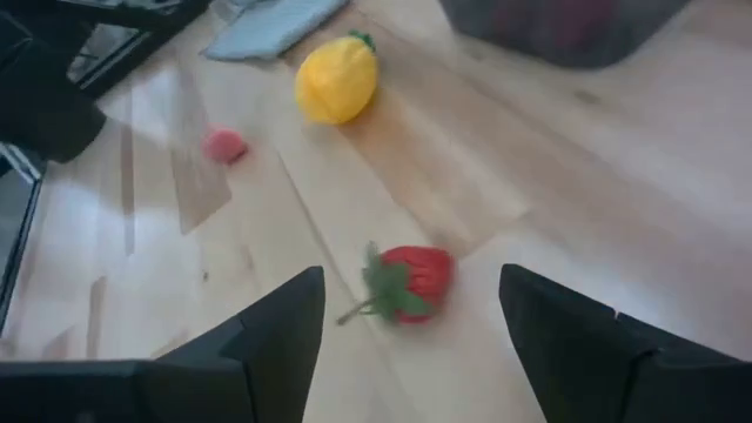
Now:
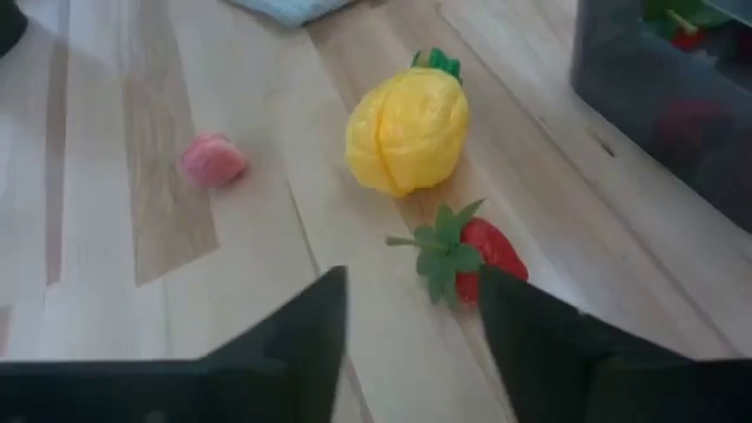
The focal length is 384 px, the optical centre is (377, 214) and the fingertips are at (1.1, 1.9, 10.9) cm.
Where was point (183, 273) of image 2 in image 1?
[210, 221]
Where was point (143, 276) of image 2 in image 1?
[186, 230]
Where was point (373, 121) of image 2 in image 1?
[304, 70]
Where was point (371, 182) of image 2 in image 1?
[316, 116]
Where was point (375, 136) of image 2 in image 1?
[306, 77]
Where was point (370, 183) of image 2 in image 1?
[316, 117]
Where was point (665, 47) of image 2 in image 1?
out of view
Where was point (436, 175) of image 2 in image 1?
[357, 97]
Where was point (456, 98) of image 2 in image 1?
[359, 47]
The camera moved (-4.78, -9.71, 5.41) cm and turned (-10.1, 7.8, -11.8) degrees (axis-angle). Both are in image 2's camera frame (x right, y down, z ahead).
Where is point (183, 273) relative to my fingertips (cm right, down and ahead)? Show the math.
Same point in image 1: (210, 221)
Lens distortion: small
Without the rotation = (210, 221) rotated by (10.1, -7.8, 11.8) degrees = (149, 108)
Shift in y = 108 − 273 = -165 px
Pixels from centre = 108 − 214 = -106 px
Depth = (focal length × move down − pixels from centre × move ahead) / shift = (384 × (-9.71) − (-106) × 5.41) / (-165) = (-3728.64 − (-573.46)) / (-165) = -3155.18 / (-165) = 19.1 cm
Right of the camera = (x − centre x) × depth / focal length = (183 − 377) × 19.1 / 384 = -9.6 cm
Down from the camera = (y − centre y) × depth / focal length = (273 − 214) × 19.1 / 384 = 2.9 cm
From the fingertips = (right, down, depth) − fingertips = (-9.6, 2.9, 19.1) − (1.1, 1.9, 10.9) = (-10.7, 1.0, 8.2) cm
Is that point where the fingertips would close? no
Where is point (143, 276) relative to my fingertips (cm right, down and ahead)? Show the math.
Same point in image 1: (186, 230)
Lens distortion: small
Without the rotation = (186, 230) rotated by (10.1, -7.8, 11.8) degrees = (120, 111)
Shift in y = 111 − 276 = -165 px
Pixels from centre = 111 − 214 = -103 px
Depth = (focal length × move down − pixels from centre × move ahead) / shift = (384 × (-9.71) − (-103) × 5.41) / (-165) = (-3728.64 − (-557.23)) / (-165) = -3171.41 / (-165) = 19.2 cm
Right of the camera = (x − centre x) × depth / focal length = (143 − 377) × 19.2 / 384 = -11.7 cm
Down from the camera = (y − centre y) × depth / focal length = (276 − 214) × 19.2 / 384 = 3.1 cm
From the fingertips = (right, down, depth) − fingertips = (-11.7, 3.1, 19.2) − (1.1, 1.9, 10.9) = (-12.8, 1.2, 8.3) cm
Is that point where the fingertips would close? no
